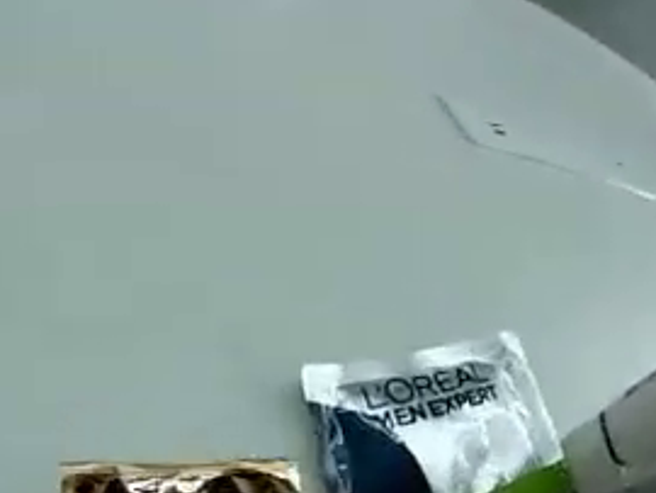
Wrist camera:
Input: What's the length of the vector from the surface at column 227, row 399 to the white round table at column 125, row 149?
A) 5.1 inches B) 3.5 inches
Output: A) 5.1 inches
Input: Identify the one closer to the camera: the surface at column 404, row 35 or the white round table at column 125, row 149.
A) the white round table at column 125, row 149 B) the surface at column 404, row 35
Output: A) the white round table at column 125, row 149
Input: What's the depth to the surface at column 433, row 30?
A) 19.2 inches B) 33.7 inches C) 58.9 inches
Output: A) 19.2 inches
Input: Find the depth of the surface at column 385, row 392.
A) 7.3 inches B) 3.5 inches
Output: A) 7.3 inches
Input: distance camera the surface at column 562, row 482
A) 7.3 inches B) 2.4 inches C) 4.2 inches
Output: A) 7.3 inches
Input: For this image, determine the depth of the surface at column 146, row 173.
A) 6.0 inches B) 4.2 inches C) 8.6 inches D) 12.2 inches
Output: C) 8.6 inches
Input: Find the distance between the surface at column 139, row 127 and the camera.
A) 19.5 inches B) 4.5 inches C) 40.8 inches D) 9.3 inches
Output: D) 9.3 inches
